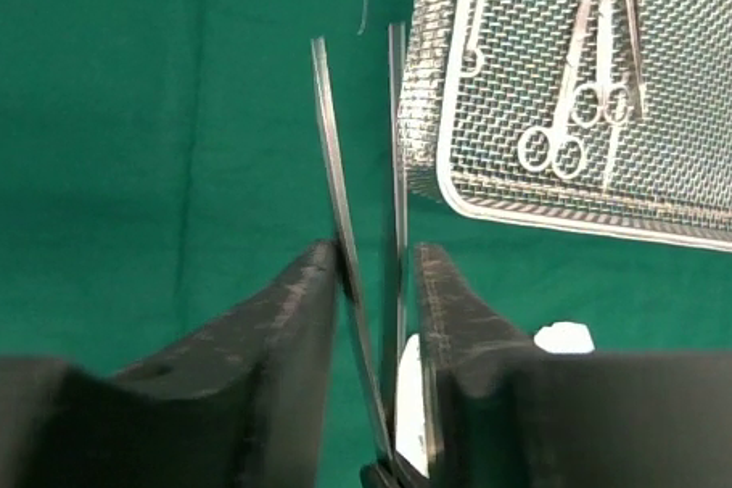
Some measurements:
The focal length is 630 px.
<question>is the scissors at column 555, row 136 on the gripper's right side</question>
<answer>yes</answer>
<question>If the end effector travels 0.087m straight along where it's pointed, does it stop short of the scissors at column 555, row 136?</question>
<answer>yes</answer>
